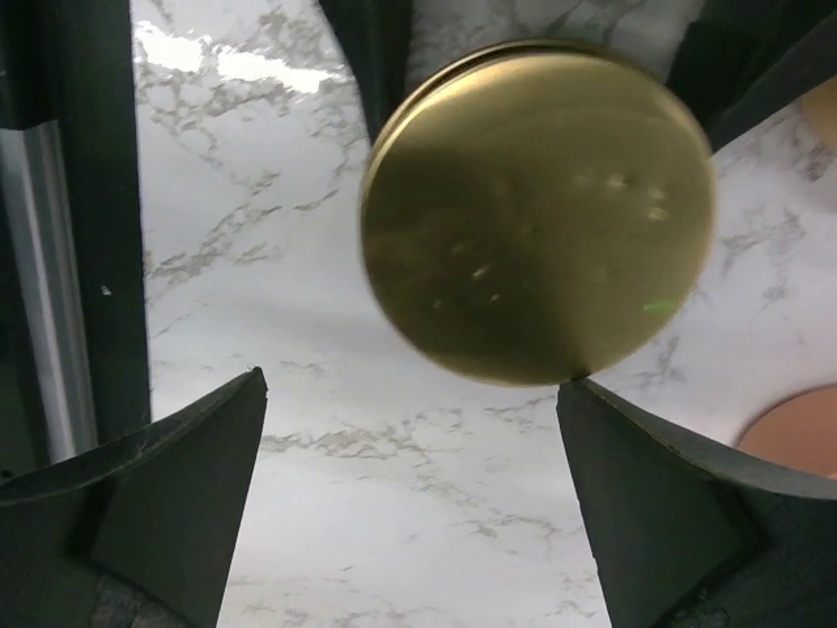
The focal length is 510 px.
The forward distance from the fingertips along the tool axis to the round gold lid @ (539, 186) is 1.3 centimetres.
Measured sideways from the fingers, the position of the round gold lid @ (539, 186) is 2.9 centimetres to the right.
